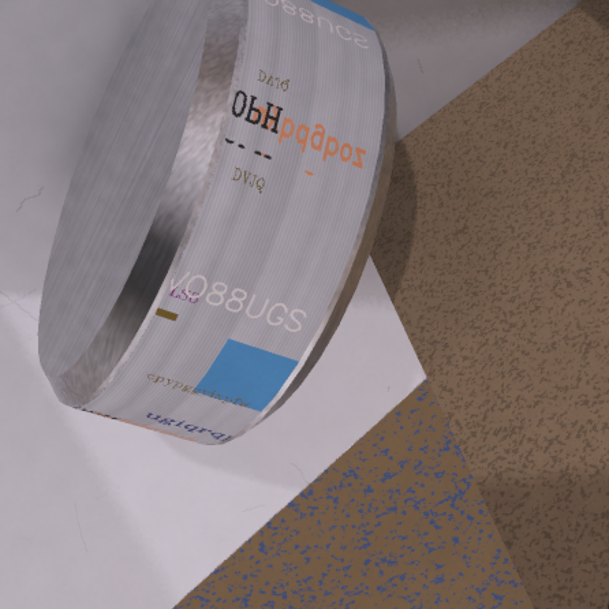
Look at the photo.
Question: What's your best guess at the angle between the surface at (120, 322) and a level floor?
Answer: 46°

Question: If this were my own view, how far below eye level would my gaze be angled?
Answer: 56°

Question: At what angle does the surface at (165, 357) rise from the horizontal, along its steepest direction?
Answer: 10°

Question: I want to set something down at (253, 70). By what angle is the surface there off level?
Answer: 52°

